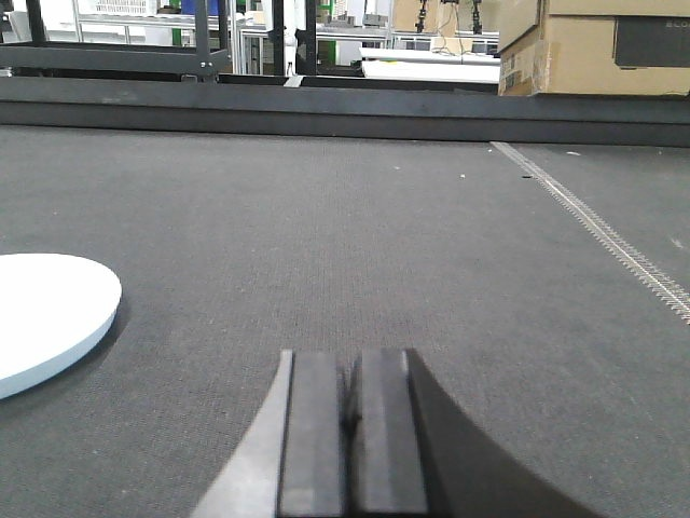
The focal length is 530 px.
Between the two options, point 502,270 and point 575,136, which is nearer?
point 502,270

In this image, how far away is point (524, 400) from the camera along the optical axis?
13.17 inches

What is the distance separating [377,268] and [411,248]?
5.8 cm

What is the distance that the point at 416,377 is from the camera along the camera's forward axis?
0.331ft

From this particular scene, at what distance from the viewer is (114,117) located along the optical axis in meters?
0.91

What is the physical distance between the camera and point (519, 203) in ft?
2.18

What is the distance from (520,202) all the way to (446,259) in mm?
207

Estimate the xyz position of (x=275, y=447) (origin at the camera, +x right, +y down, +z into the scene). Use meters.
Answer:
(-0.011, 0.032, 0.083)

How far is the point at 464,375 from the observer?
0.36m

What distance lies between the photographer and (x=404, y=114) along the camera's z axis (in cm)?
92.4

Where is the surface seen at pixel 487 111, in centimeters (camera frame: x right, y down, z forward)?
(24.7, -22.4, 92.4)

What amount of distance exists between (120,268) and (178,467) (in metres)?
0.25

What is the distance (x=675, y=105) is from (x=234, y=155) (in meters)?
0.74

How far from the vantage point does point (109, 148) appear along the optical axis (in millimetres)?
816

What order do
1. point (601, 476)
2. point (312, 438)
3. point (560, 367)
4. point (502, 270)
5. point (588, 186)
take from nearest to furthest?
point (312, 438) → point (601, 476) → point (560, 367) → point (502, 270) → point (588, 186)

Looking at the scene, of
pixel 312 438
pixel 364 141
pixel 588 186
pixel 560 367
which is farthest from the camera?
pixel 364 141

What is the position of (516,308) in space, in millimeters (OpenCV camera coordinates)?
(141, 55, 438)

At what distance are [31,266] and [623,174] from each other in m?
0.76

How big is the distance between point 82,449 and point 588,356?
32.7 centimetres

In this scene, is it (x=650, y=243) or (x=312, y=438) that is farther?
(x=650, y=243)

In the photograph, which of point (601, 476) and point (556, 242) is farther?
point (556, 242)

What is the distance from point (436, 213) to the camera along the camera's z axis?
0.63m

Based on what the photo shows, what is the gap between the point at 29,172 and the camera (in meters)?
0.70
